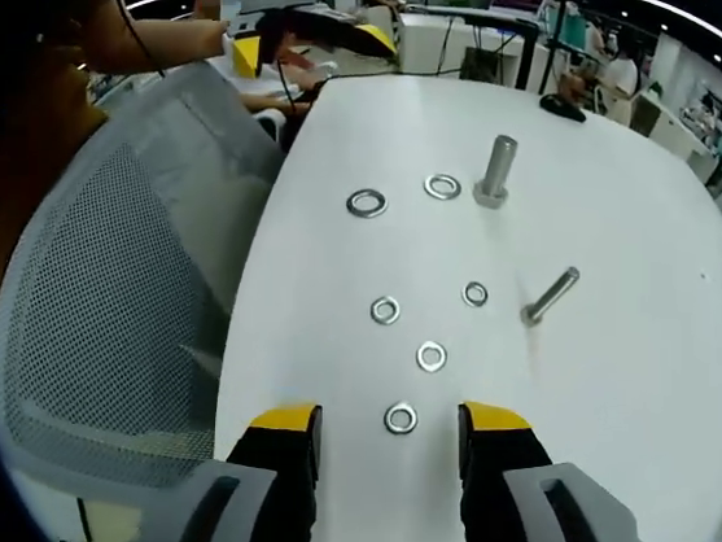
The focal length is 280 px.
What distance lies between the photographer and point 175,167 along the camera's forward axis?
204 millimetres

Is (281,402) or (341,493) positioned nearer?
(341,493)

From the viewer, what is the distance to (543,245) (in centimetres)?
19.5

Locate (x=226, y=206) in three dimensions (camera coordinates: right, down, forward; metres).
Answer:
(-0.141, -0.069, 0.258)

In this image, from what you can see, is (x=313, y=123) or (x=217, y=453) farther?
(x=313, y=123)

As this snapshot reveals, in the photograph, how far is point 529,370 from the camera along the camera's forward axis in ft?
0.471

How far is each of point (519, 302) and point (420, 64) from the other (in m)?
2.326

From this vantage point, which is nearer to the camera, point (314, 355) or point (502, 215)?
point (314, 355)

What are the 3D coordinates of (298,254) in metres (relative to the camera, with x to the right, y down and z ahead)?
(-0.048, -0.013, 0.207)

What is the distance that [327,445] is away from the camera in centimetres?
13.2

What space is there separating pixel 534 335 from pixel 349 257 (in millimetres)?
143

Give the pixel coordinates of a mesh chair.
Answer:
[114,296]

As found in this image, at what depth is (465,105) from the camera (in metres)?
0.348

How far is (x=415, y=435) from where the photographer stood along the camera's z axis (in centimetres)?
13.1

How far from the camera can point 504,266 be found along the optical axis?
0.614 feet

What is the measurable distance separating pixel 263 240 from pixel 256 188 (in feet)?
0.426

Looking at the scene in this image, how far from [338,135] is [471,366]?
28.3 cm

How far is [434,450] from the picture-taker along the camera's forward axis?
4.93 inches
